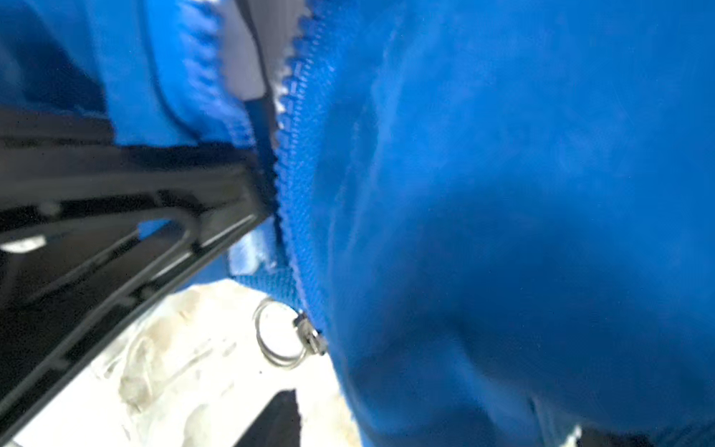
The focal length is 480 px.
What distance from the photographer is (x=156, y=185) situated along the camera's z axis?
9.0 centimetres

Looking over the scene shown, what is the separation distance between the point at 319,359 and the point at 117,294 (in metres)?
0.063

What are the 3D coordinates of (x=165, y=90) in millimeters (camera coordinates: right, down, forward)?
(-30, -21, 82)

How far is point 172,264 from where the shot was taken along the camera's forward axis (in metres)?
0.104

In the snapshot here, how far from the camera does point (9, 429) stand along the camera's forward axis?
0.107m

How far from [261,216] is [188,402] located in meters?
0.102

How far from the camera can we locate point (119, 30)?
0.242 ft

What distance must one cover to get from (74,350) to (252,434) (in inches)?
1.62

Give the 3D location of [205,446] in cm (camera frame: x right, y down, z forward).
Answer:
(-4.7, 6.6, 18.3)

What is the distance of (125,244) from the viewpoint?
106mm

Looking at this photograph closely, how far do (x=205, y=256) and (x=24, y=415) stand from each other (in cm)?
4.1

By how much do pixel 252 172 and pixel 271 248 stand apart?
0.021 metres

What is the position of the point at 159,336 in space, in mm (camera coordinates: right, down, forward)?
(-63, 33, 180)

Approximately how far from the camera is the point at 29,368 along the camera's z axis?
10.3cm

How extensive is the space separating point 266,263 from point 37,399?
4.4 cm

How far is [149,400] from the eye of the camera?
191 millimetres

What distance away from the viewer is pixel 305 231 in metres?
0.100

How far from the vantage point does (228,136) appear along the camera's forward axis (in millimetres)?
93
